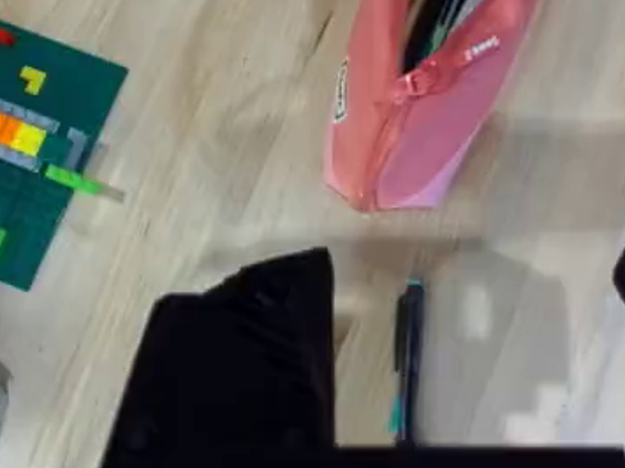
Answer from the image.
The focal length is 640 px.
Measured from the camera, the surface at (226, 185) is 42 cm away.
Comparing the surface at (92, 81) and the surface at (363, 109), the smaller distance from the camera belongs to the surface at (363, 109).
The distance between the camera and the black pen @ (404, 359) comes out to 40 cm.
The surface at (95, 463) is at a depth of 41 cm.
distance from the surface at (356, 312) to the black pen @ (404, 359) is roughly 4 cm
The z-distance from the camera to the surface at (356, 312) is 41 cm.
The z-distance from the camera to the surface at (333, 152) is 39 cm.
